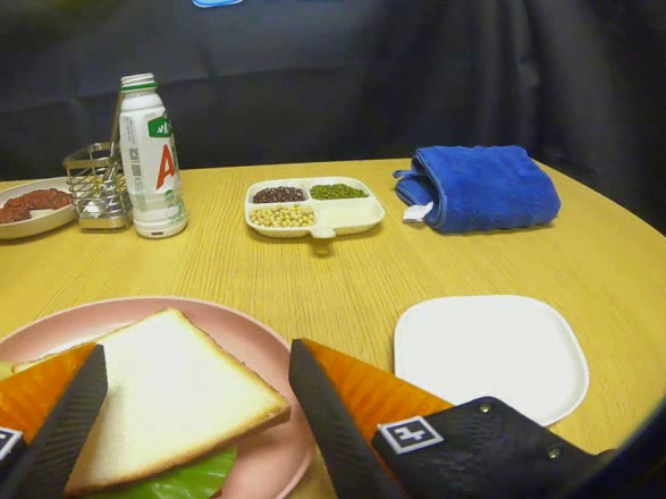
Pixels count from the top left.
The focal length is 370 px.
Question: Estimate the depth separation of the divided dish at (314,208) relative to point (474,313). Report lengths in centimeters. Just the number.
Answer: 16.2

Question: Determine whether the pink plate at (259,473) is located at a distance greater than 35 centimeters from the camera.
Answer: Nope

Question: I'd like the distance from the camera to the bottle at (150,160). Report lengths in centimeters. Just the number.
Answer: 34.7

Question: Judging from the image, how far is the bottle at (150,160) from the pink plate at (259,473)? Report lengths in centimeters. Just the number.
Answer: 35.0

Question: what is distance between point (193,280) and the divided dish at (314,208)
Report lengths in centimeters. Just the number.
Answer: 18.5

